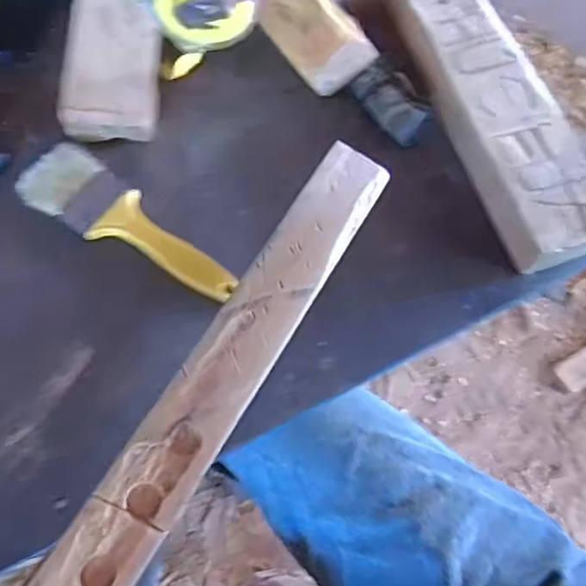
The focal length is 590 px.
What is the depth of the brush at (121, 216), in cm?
40.8
